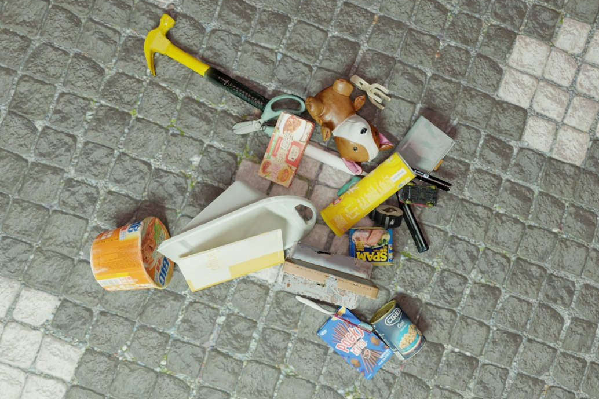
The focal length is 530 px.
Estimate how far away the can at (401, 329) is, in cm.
116.5
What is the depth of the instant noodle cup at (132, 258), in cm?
108.7
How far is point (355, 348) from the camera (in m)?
1.165
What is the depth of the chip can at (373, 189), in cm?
113.9
